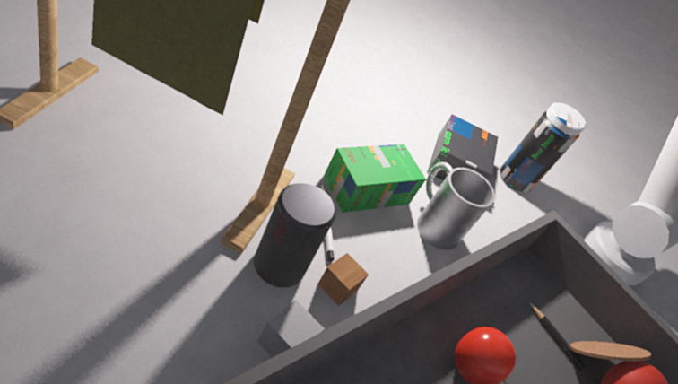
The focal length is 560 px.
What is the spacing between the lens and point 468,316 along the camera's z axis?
2.404 ft

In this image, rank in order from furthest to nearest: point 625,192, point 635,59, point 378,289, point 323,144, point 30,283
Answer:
point 635,59
point 625,192
point 323,144
point 378,289
point 30,283

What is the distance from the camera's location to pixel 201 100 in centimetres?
63.0

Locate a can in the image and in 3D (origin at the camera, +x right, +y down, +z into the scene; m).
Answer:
(293, 234), at (-0.048, 0.045, 0.590)

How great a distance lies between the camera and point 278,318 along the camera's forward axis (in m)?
0.59

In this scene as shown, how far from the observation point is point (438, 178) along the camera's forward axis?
0.90 metres

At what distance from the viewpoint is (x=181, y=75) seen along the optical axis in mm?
619

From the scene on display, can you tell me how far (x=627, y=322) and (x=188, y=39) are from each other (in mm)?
675

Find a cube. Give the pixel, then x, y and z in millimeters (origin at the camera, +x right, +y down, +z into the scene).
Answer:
(343, 279), at (5, 103, 658)

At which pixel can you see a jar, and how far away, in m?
[543, 147], 0.884 m

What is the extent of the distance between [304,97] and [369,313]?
0.783ft

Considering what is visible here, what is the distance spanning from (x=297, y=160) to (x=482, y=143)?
12.32 inches

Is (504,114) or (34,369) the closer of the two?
(34,369)

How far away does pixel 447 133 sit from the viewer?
35.58 inches

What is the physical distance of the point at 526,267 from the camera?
0.83 metres

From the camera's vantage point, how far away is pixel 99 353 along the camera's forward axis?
21.46 inches

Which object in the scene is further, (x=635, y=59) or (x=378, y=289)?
(x=635, y=59)

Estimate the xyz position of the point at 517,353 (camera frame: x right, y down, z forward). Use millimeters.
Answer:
(229, 206, 721)

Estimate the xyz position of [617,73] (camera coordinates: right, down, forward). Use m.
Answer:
(0.709, -0.303, 1.434)

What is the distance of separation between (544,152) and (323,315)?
1.511ft

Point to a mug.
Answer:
(451, 208)
